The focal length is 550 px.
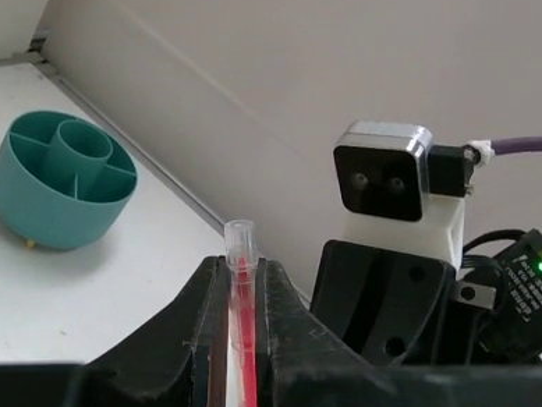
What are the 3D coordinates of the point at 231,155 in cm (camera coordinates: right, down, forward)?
(-6.1, -7.5, 85.2)

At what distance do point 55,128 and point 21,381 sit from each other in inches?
25.50

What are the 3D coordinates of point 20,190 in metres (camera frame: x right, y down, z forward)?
(-0.254, -0.013, 0.548)

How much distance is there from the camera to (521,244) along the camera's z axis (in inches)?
11.54

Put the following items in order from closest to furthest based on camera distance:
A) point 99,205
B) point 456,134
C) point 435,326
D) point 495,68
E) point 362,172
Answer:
point 435,326 < point 362,172 < point 99,205 < point 495,68 < point 456,134

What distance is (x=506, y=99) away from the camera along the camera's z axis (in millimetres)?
683

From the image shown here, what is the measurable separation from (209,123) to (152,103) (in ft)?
0.340

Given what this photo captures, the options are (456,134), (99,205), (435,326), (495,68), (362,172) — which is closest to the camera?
(435,326)

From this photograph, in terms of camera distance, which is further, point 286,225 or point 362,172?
point 286,225

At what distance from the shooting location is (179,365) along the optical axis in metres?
0.076

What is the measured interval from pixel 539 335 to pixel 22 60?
2.753 feet

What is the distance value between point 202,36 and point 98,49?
192mm

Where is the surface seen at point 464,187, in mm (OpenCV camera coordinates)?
(88, -7, 248)

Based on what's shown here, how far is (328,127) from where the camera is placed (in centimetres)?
78.2

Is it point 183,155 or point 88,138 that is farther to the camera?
point 183,155

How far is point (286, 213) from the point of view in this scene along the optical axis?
854 mm

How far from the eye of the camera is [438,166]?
0.248 m

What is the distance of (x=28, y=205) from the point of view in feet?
1.819

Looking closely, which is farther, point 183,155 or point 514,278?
point 183,155

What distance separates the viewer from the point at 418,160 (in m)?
0.242

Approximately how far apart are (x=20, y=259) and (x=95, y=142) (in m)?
0.152

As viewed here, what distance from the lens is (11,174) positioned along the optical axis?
0.548 metres

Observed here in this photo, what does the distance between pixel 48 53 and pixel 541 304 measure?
2.857 ft
